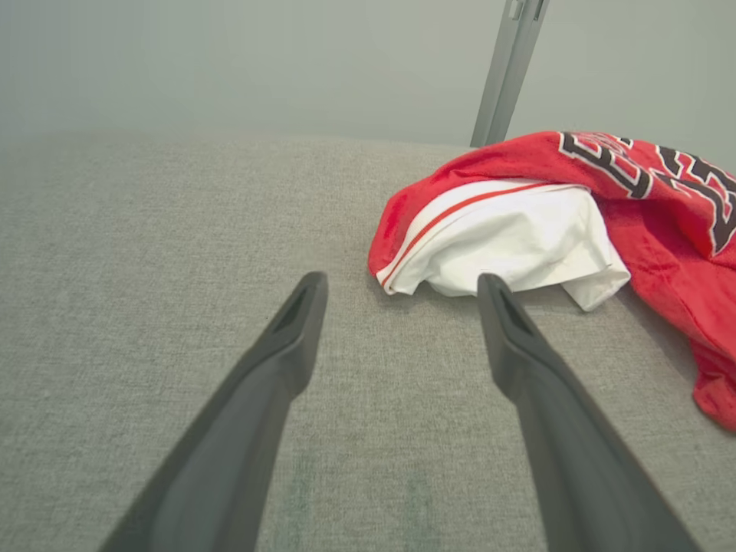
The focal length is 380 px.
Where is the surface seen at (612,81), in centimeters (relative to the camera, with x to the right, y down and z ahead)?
(42.1, -33.6, 59.7)

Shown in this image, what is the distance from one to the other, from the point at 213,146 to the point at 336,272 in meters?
0.197

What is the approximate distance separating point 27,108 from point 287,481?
73.7 cm

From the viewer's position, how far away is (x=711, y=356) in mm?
185

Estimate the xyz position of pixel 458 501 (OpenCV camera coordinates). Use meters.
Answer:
(0.037, 0.092, 0.152)

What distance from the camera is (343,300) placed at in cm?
21.6

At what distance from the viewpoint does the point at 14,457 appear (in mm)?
152

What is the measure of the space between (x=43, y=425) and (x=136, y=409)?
0.038m

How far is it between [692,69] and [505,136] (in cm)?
34.8

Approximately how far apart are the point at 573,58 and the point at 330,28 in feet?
1.291

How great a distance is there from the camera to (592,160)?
0.677ft

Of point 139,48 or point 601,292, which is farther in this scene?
point 139,48

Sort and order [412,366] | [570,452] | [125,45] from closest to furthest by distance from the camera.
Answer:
[570,452]
[412,366]
[125,45]

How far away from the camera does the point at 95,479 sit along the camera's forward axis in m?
0.149

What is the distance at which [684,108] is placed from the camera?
0.633 meters

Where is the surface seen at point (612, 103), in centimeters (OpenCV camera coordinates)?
(43.8, -31.0, 62.2)

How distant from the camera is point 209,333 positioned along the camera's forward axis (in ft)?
0.642

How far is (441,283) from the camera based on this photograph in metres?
0.211

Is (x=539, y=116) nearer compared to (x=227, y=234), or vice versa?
(x=227, y=234)

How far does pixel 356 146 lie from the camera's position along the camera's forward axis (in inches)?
14.46

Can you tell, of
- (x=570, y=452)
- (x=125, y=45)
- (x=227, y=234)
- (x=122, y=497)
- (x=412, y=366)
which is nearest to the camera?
(x=570, y=452)

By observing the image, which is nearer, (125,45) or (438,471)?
(438,471)

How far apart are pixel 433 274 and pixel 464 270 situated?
0.056ft
